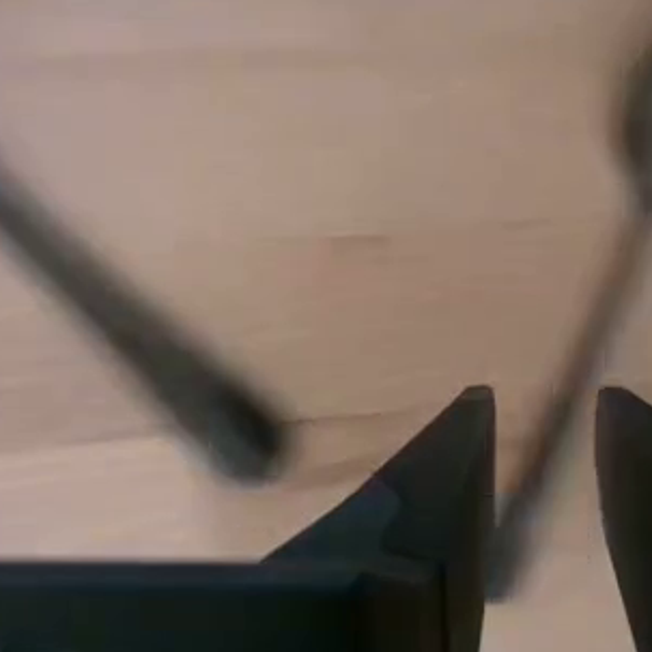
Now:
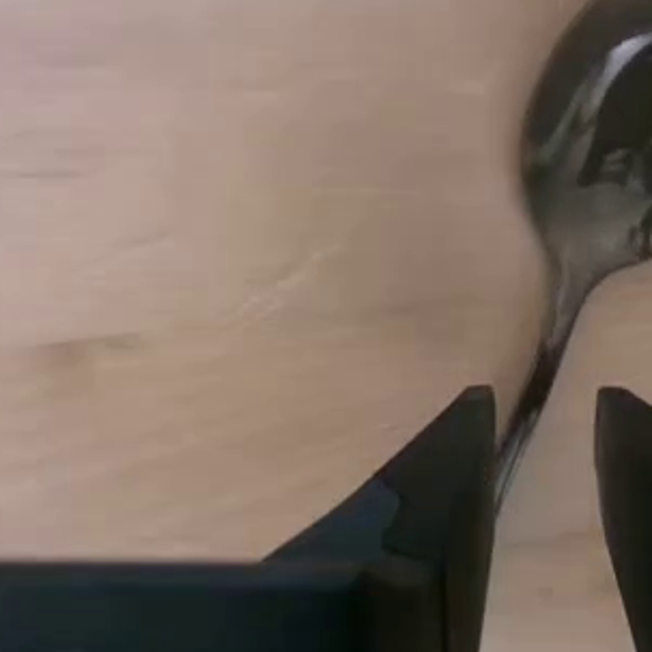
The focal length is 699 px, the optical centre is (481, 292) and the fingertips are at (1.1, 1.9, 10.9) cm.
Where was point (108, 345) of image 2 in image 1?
[366, 240]
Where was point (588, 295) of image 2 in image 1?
out of view
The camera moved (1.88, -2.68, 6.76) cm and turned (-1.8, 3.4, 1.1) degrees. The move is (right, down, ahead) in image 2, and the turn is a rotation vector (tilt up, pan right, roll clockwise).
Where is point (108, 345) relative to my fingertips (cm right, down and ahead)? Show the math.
Same point in image 1: (366, 240)
Lens distortion: small
Without the rotation = (366, 240) rotated by (1.8, -3.4, -1.1) degrees = (321, 220)
Disparity in x = 321 - 108 = 213 px
Pixels from centre = 321 - 481 = -160 px
Depth = (focal length · move right - pixels from centre · move ahead) / disparity = (699 · 1.88 - (-160) · 6.76) / 213 = (1314.12 - (-1081.6)) / 213 = 2395.72 / 213 = 11.2 cm
Right of the camera = (x - centre x) · depth / focal length = (108 - 481) · 11.2 / 699 = -6.0 cm
Down from the camera = (y - centre y) · depth / focal length = (345 - 292) · 11.2 / 699 = 0.8 cm
Offset = (right, down, depth) - fingertips = (-6.0, 0.8, 11.2) - (1.1, 1.9, 10.9) = (-7.1, -1.1, 0.3) cm
Would closing now pinch that exact spot? no
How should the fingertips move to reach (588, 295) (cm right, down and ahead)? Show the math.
Same point in image 1: out of view, so can't triangulate
Depth ≈ 11.8 cm
Right of the camera = (x - centre x) · depth / focal length = (588 - 481) · 11.8 / 699 = 1.8 cm
Down from the camera = (y - centre y) · depth / focal length = (295 - 292) · 11.8 / 699 = 0.1 cm
Offset = (right, down, depth) - fingertips = (1.8, 0.1, 11.8) - (1.1, 1.9, 10.9) = (0.7, -1.8, 0.9) cm
Would closing now pinch that exact spot? maybe
